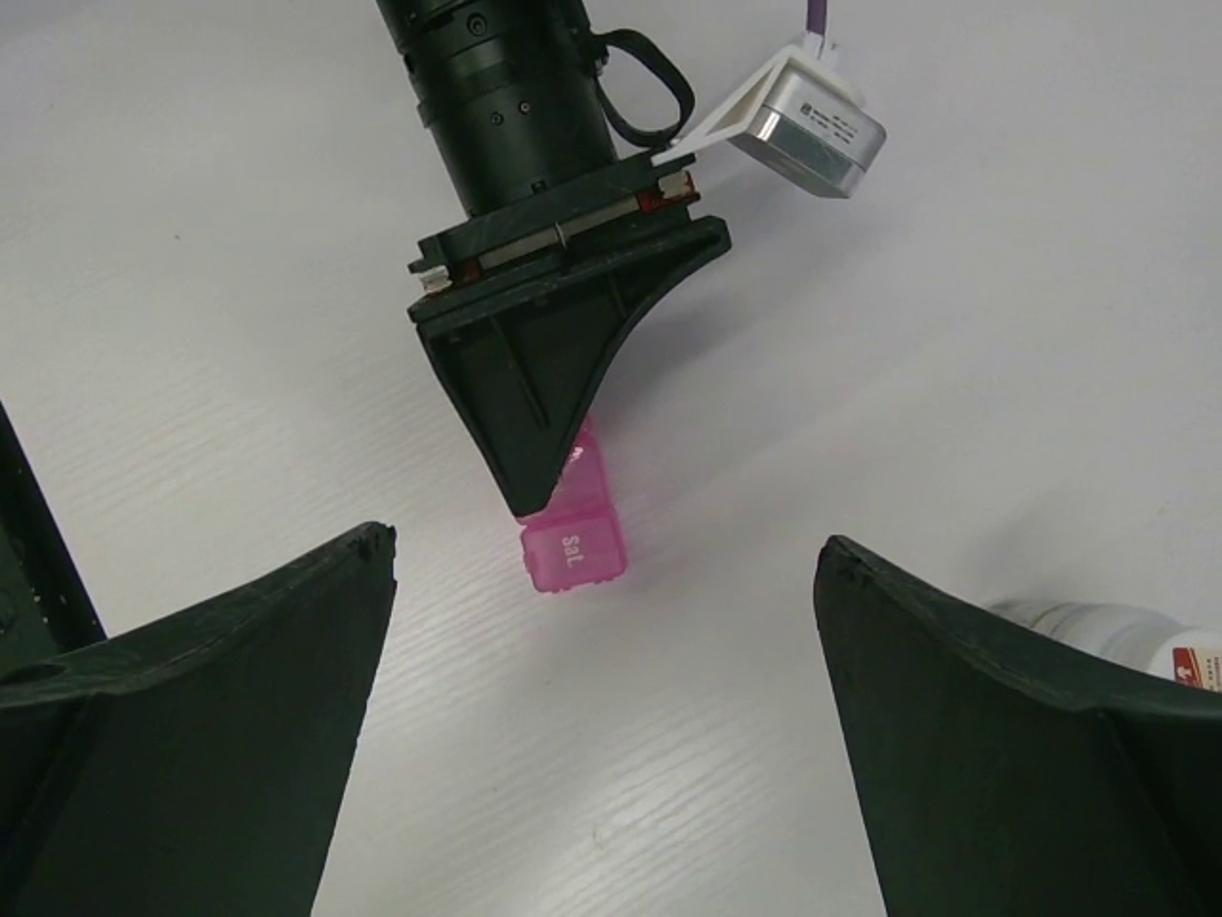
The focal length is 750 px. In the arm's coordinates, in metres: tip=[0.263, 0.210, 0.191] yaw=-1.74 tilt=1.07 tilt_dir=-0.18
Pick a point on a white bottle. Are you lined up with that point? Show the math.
White bottle: at (1138, 639)
Going straight down, the gripper lands at: (596, 578)
Error right in the picture ≈ 0.164 m
Error up in the picture ≈ -0.020 m
Picture right, in the arm's axes = (cos(yaw), sin(yaw)) = (cos(-1.74), sin(-1.74)) = (-0.168, -0.986)
Picture up, in the arm's axes = (-sin(yaw), cos(yaw)) = (0.986, -0.168)
Move = error right × picture right + error up × picture up = 0.164 × (-0.168, -0.986) + (-0.020) × (0.986, -0.168) = (-0.047, -0.158) m
Target = tip + move = (0.263, 0.210) + (-0.047, -0.158) = (0.216, 0.052) m
Distance to move = √((-0.047)² + (-0.158)²) = 0.165 m
Lined up (within 0.02 m)? 0.165 ≥ 0.02, so no
